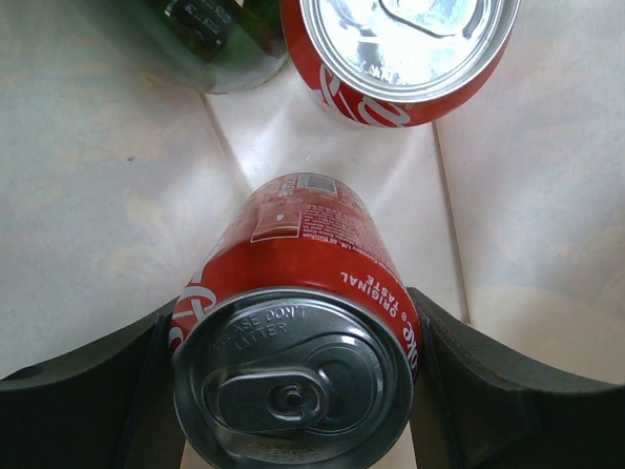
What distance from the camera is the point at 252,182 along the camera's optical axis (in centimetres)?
22.4

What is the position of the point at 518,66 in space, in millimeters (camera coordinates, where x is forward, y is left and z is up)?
(167, -84, 69)

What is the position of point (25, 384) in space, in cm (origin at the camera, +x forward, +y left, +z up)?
(5.8, 4.1, -2.1)

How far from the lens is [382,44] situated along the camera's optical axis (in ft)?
0.344

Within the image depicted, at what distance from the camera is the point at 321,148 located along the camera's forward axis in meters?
0.219

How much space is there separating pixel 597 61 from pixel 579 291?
0.279ft

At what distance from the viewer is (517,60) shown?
167 millimetres

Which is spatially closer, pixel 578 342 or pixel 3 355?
pixel 3 355

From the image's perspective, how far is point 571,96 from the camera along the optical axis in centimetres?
14.7

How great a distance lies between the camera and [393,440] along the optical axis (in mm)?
95

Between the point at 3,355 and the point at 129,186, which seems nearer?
the point at 3,355

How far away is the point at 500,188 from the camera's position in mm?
192

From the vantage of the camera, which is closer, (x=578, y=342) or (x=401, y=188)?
(x=578, y=342)

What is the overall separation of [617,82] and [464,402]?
12.0cm

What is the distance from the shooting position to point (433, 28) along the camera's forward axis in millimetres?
103

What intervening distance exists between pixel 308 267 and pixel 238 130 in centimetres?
14.8

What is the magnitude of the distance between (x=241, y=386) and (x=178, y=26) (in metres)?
0.091
